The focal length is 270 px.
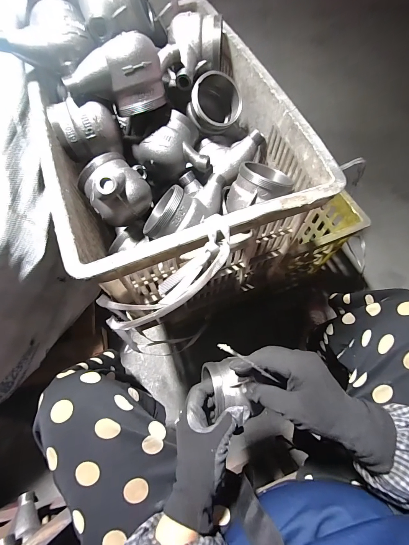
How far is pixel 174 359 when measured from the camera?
2.549 ft

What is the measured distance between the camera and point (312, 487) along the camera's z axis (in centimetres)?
31.7

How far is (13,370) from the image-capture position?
19.91 inches

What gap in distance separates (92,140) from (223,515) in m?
0.526

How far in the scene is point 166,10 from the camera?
0.409 meters

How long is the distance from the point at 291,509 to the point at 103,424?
0.230 meters

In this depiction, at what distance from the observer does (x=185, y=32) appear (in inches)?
15.58

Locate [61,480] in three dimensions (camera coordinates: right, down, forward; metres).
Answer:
(-0.168, 0.244, 0.314)

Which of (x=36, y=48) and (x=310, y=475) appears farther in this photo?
(x=310, y=475)

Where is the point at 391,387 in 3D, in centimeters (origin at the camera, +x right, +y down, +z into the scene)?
(25.7, 15.8, 36.9)

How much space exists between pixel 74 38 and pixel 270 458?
2.849ft

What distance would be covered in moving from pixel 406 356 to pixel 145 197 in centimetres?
42.4

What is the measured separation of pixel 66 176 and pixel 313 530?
1.569 ft

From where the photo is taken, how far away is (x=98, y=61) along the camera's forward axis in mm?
333

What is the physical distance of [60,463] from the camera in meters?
0.314

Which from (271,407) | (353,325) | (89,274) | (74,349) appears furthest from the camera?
(74,349)

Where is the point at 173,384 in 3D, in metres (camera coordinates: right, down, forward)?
(-0.088, 0.315, 0.753)

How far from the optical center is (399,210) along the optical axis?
100.5 cm

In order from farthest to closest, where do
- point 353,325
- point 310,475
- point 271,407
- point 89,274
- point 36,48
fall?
point 353,325
point 310,475
point 36,48
point 271,407
point 89,274

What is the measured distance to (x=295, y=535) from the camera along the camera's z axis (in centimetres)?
26.5

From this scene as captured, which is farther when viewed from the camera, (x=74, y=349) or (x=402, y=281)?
(x=402, y=281)

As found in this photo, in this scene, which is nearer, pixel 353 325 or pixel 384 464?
pixel 384 464

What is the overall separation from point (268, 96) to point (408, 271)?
87.8cm
